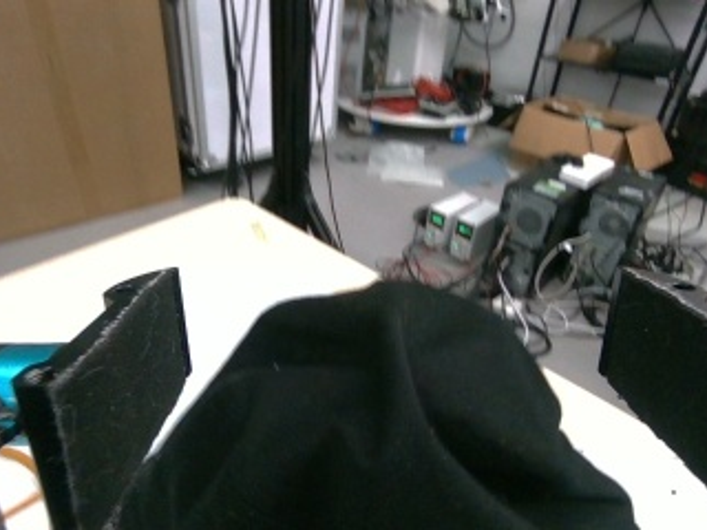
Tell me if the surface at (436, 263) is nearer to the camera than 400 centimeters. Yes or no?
yes
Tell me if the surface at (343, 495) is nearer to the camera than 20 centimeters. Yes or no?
yes
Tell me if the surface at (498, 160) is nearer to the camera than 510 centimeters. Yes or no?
yes
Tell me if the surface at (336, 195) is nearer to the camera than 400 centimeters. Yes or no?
yes
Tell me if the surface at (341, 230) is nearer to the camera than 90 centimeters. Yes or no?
no
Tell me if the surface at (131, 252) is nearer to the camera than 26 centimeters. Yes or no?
no
